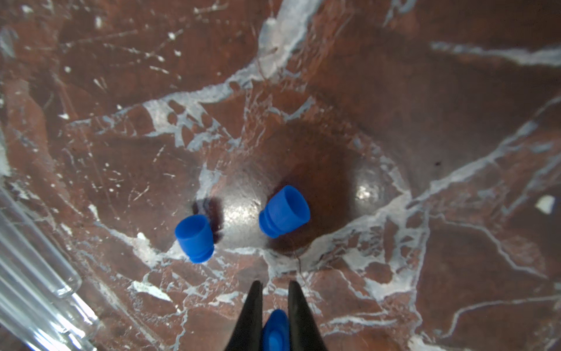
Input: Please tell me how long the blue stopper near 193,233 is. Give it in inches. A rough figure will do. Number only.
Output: 1
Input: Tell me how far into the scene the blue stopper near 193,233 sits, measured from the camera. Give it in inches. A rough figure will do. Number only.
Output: 4
